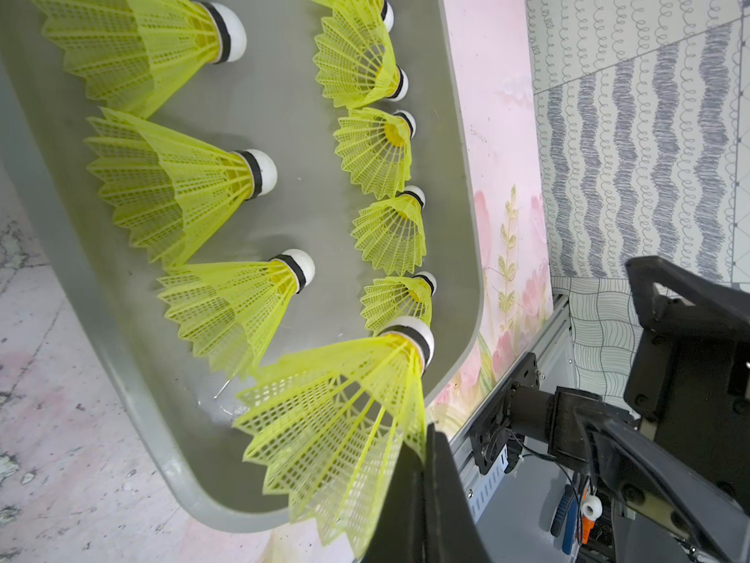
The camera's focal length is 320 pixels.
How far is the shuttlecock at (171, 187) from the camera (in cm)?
16.6
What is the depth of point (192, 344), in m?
0.182
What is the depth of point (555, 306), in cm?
65.5
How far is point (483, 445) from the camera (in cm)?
41.4
